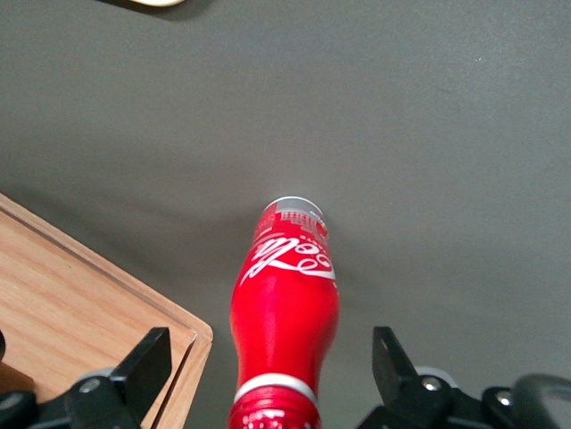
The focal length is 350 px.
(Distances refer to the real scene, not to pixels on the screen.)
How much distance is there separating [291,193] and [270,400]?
17.6 cm

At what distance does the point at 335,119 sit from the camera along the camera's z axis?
0.241 meters

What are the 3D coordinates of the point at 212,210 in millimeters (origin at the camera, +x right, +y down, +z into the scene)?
(-59, -3, 264)

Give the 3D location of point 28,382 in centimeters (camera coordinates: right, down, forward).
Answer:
(-12.8, 8.2, 16.7)

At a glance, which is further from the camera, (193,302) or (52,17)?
(193,302)

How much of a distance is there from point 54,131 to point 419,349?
342mm

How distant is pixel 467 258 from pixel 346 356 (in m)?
0.133

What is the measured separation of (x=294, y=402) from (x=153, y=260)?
213 mm

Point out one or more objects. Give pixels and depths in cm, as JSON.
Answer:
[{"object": "coke bottle", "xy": [287, 307], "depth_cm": 13.8}, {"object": "cabinet", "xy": [80, 304], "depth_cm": 22.4}]

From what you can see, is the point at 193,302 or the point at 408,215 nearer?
the point at 408,215

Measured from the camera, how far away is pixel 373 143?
0.246 meters

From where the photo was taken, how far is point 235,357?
1.016ft

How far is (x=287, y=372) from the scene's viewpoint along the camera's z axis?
110 millimetres

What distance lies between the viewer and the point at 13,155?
0.831 feet

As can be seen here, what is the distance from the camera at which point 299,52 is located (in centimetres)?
22.8

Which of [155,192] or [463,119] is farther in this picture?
[155,192]

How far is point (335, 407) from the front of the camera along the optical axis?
1.071 feet

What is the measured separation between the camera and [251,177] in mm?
256
